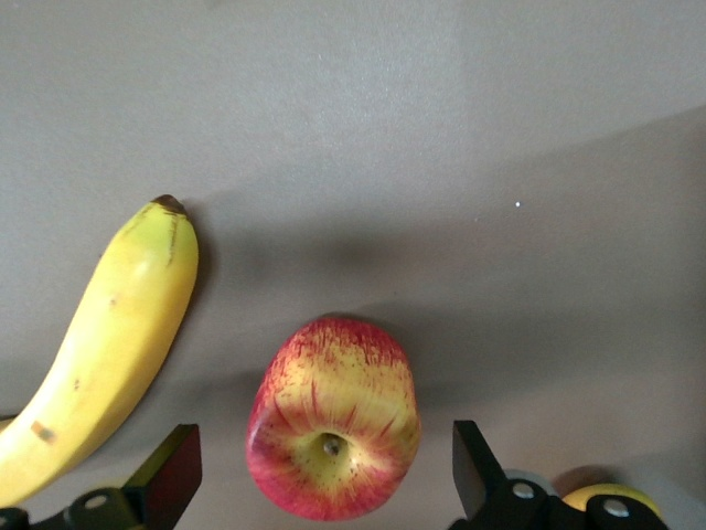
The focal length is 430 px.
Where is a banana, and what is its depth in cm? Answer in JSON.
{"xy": [130, 309], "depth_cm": 16.6}
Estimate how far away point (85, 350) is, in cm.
16.7
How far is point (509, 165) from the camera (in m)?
0.189
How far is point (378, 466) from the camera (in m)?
0.152
